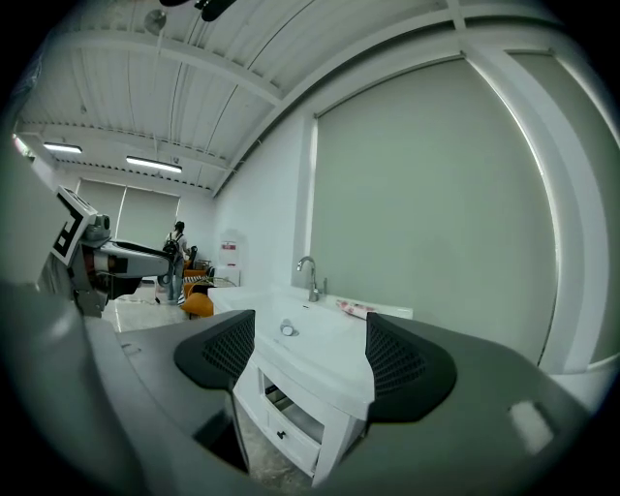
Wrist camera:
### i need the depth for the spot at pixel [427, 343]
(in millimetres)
About 41 mm.

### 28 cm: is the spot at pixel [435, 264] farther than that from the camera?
Yep.

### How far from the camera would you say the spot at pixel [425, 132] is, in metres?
About 0.614 m.

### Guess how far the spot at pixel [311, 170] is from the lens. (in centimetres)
About 123.4 cm.

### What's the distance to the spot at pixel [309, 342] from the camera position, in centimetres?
About 60.0 cm.

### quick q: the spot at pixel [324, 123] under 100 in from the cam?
Yep.

